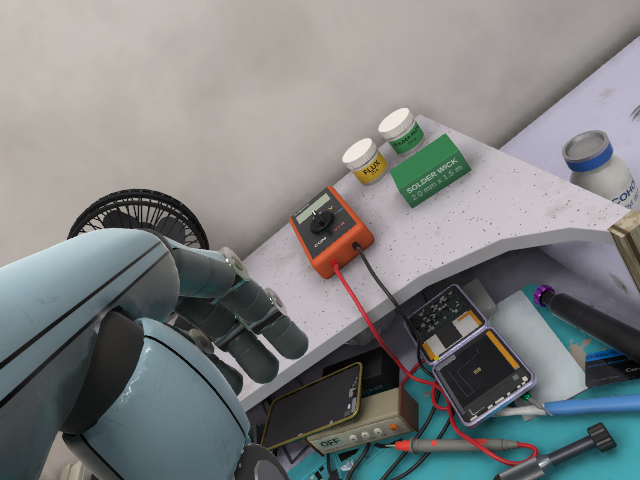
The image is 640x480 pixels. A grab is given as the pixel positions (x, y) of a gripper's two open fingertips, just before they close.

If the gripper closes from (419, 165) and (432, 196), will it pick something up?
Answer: Yes

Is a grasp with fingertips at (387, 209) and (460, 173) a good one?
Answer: No

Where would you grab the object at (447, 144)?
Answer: [[397, 193], [470, 157]]

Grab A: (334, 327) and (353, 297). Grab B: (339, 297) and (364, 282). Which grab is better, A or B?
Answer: B

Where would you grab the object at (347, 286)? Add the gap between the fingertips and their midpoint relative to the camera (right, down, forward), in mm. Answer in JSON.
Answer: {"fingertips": [[343, 300], [363, 284]], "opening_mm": 26, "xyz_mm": [34, 53, 516]}

